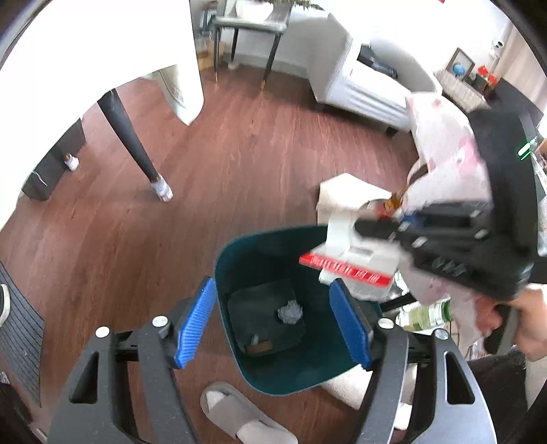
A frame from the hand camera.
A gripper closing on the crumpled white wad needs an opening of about 5.9 cm.
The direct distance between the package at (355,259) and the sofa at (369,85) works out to 106.4 cm.
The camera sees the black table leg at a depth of 38.1 cm.
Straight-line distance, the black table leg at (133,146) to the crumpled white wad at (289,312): 54.8 cm.
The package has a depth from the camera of 16.9 cm.
